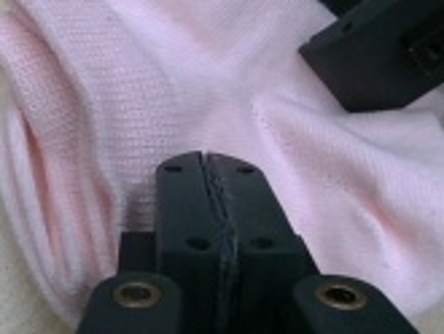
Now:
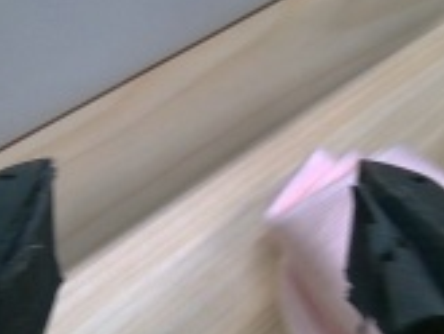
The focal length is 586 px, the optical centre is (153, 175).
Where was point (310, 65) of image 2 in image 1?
out of view
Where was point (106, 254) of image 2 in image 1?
out of view
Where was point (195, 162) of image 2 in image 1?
out of view
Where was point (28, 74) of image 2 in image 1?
out of view
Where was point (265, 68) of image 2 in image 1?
out of view
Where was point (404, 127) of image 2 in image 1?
out of view
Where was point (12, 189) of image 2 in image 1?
on the gripper
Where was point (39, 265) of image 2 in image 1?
on the gripper
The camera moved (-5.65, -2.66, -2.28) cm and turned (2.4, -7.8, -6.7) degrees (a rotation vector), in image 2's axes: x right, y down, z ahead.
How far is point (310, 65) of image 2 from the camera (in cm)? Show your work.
In image 1: out of view, so can't triangulate
Depth ≈ 19.6 cm
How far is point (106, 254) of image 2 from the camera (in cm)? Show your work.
In image 1: out of view, so can't triangulate
Depth ≈ 14.9 cm
